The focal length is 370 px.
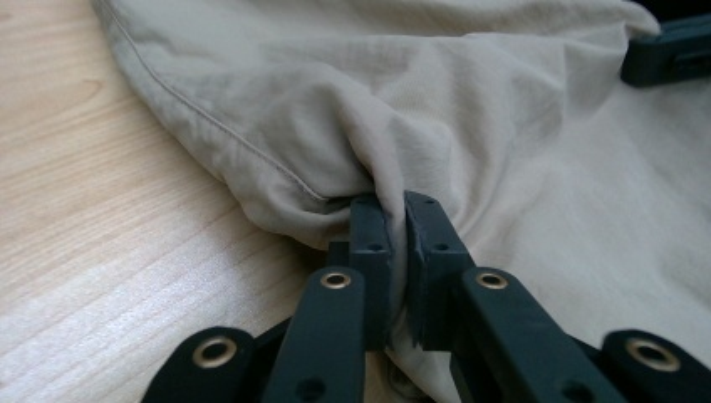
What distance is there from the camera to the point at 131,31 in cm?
16.1

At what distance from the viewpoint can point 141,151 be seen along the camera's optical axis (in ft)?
0.534

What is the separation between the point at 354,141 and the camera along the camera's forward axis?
0.102 meters

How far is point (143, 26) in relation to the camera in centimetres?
16.1

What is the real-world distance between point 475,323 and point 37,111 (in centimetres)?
20.0

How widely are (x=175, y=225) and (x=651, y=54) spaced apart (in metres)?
0.242

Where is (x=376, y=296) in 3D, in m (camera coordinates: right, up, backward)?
(0.004, -0.020, -0.078)

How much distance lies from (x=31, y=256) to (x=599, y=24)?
0.275 meters

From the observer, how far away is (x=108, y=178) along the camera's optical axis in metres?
0.152

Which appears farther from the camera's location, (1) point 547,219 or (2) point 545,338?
(1) point 547,219

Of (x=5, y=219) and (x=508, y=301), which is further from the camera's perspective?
(x=5, y=219)

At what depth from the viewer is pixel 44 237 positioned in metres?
0.134

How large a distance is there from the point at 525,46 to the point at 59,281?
21.8 centimetres

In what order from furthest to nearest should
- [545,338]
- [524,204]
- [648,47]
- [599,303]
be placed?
[648,47]
[524,204]
[599,303]
[545,338]

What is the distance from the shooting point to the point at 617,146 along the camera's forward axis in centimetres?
19.2

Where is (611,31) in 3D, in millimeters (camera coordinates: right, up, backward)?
(133, 89, -187)

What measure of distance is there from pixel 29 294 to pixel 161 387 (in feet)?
0.365

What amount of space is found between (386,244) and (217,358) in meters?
0.040

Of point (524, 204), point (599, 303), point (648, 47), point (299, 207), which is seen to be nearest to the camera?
point (299, 207)

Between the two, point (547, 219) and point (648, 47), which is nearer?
point (547, 219)

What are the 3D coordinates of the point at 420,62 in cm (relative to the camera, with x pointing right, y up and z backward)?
(2.7, 5.8, -15.2)

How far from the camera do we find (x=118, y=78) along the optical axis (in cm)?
18.2

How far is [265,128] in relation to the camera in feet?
0.384
